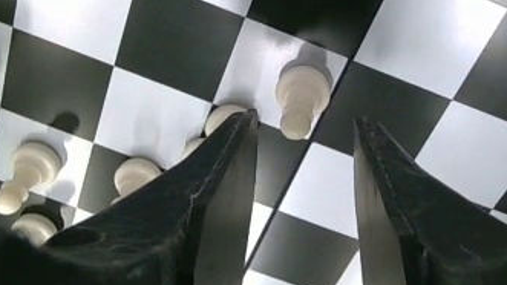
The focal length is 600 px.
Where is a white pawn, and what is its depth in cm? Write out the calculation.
Location: (304, 94)
Edge pixels: (304, 62), (304, 138)
Size in pixels = 138 - 62 = 76 px
Real size ~ 2.2 cm
Depth = focal length * real size / size in pixels = 600 * 2.2 / 76 = 17.4 cm
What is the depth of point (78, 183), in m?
0.204
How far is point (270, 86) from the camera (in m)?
0.179
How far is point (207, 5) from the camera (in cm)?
16.8
